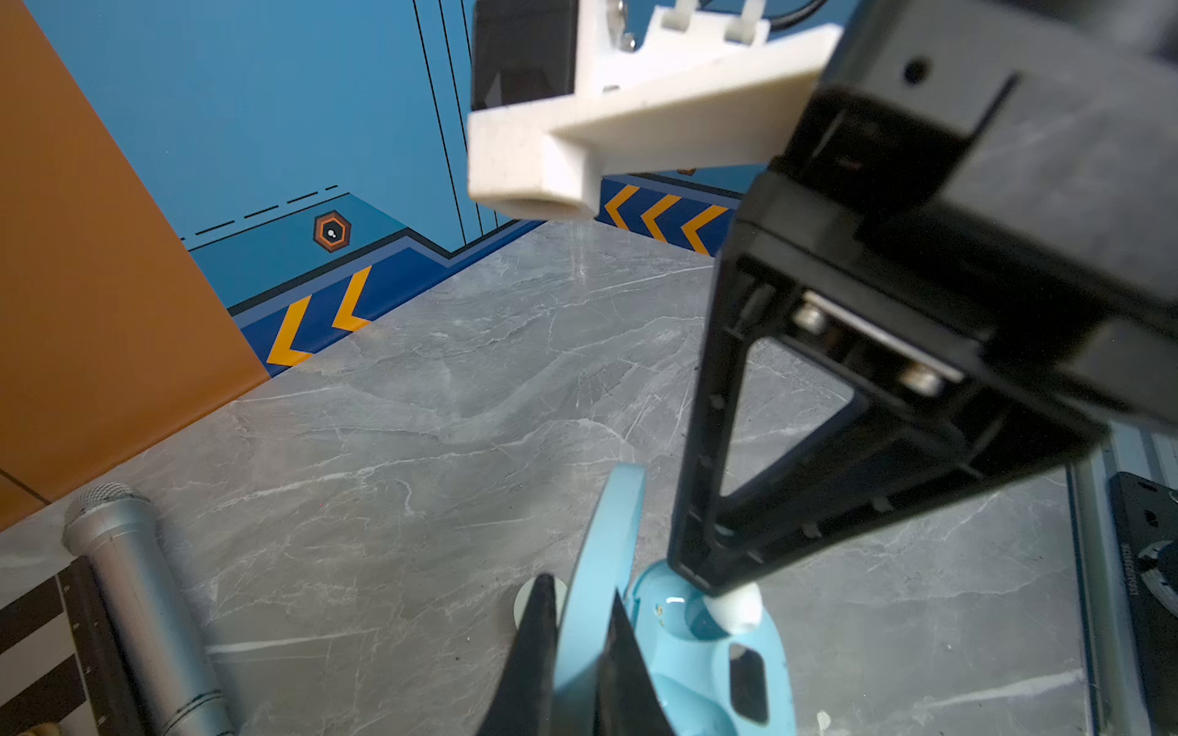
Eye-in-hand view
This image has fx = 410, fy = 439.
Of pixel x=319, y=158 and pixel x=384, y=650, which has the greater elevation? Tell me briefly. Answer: It's pixel x=319, y=158.
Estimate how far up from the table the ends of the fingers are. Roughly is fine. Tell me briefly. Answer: The drop is 22 cm.
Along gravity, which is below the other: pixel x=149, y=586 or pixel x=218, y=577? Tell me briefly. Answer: Pixel x=218, y=577 is lower.
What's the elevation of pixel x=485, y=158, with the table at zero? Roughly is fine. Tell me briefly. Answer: Its height is 29 cm.
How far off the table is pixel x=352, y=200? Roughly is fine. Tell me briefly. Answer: It's 13 cm up.
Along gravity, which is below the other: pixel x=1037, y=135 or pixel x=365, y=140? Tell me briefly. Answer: It's pixel x=365, y=140.
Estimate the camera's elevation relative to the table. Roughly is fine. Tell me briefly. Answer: The camera is at 32 cm.
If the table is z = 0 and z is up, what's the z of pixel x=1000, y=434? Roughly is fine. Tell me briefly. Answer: Its height is 26 cm.
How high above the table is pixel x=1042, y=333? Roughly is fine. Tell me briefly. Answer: It's 28 cm up.
